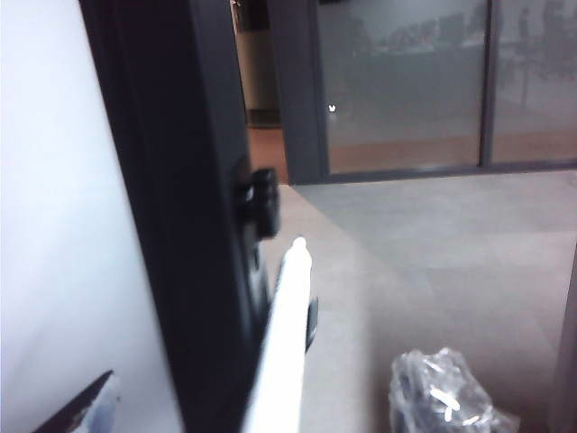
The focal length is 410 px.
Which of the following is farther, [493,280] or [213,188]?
[493,280]

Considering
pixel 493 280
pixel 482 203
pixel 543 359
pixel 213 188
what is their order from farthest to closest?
1. pixel 482 203
2. pixel 493 280
3. pixel 543 359
4. pixel 213 188

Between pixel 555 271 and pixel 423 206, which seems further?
pixel 423 206

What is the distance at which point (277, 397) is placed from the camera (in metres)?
0.117

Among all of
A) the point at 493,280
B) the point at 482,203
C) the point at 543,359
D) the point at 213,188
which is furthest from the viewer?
the point at 482,203

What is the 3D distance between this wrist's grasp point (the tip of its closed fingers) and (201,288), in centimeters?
4.7

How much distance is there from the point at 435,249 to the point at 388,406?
39.15 inches

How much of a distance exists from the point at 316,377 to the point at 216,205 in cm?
132.4

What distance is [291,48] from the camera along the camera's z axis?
2778mm

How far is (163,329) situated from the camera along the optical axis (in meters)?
0.154

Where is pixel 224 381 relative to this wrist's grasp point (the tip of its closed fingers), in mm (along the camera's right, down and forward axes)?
(-16, 23, 54)

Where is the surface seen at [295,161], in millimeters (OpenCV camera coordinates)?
(12, -403, 3092)

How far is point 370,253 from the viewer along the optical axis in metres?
2.043

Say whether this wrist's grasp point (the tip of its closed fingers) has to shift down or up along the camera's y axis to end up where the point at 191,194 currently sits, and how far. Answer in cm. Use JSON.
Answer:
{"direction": "up", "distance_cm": 4.3}

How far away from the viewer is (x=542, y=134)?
2.722 m

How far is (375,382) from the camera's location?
1.288 meters

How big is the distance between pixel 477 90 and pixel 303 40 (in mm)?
1197

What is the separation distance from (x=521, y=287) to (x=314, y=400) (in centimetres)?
98.9

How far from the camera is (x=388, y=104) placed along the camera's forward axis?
2.849m

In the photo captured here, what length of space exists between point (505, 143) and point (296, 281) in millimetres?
3030

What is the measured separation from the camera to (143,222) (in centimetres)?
13.6

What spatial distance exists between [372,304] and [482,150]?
1.741 metres

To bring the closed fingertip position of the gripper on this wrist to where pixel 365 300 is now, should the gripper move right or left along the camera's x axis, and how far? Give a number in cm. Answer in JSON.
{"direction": "right", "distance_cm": 30.5}

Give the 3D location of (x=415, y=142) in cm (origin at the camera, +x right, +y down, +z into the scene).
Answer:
(86.5, -51.4, 292.4)

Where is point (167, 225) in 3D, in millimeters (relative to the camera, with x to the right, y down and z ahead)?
(-40, 3, 130)

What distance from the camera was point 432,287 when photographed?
1.725 m

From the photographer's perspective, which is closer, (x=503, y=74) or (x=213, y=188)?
(x=213, y=188)
